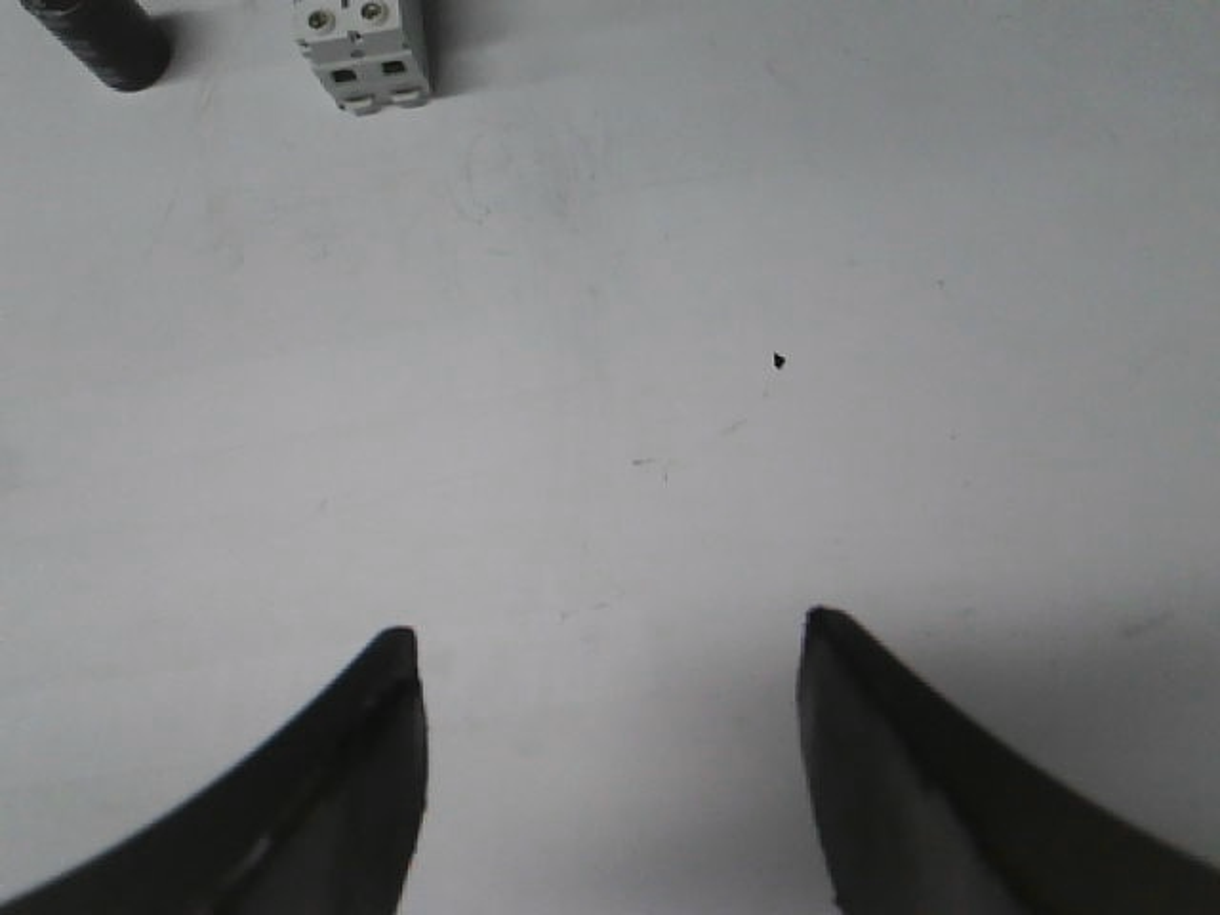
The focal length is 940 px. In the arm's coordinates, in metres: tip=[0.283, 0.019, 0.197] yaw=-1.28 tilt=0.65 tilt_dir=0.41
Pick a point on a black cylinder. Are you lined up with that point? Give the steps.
Black cylinder: pixel (111, 37)
Spot straight below the gripper: (680, 703)
Gap right in the image ≈ -0.185 m
Gap up in the image ≈ 0.226 m
Image right, in the arm's axes = (cos(yaw), sin(yaw)) = (cos(-1.28), sin(-1.28)) = (0.287, -0.958)
Image up, in the arm's axes = (-sin(yaw), cos(yaw)) = (0.958, 0.287)
Move = gap right × image right + gap up × image up = -0.185 × (0.287, -0.958) + 0.226 × (0.958, 0.287) = (0.163, 0.242) m
New position = tip + move = (0.283, 0.019) + (0.163, 0.242) = (0.446, 0.261) m
Distance to move = √(0.163² + 0.242²) = 0.292 m
Lined up (within 0.02 m)? 0.292 ≥ 0.02, so no
